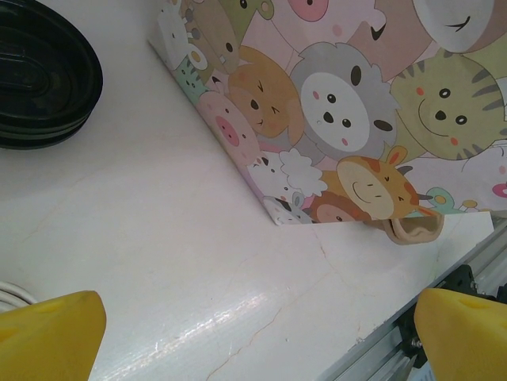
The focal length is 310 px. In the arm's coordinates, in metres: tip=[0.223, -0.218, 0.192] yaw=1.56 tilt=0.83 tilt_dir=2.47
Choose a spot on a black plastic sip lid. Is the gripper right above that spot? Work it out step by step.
Black plastic sip lid: at (50, 65)
Spot straight below the gripper: (132, 270)
Error right in the picture ~ -0.065 m
Error up in the picture ~ 0.137 m
Picture right, in the arm's axes = (cos(yaw), sin(yaw)) = (cos(1.56), sin(1.56)) = (0.011, 1.000)
Picture up, in the arm's axes = (-sin(yaw), cos(yaw)) = (-1.000, 0.011)
Move = error right * picture right + error up * picture up = -0.065 * (0.011, 1.000) + 0.137 * (-1.000, 0.011) = (-0.138, -0.063) m
Goal = tip + move = (0.223, -0.218) + (-0.138, -0.063) = (0.085, -0.281) m
Length of the move = sqrt((-0.138)**2 + (-0.063)**2) = 0.152 m
Lined up (within 0.02 m)? 0.152 >= 0.02, so no
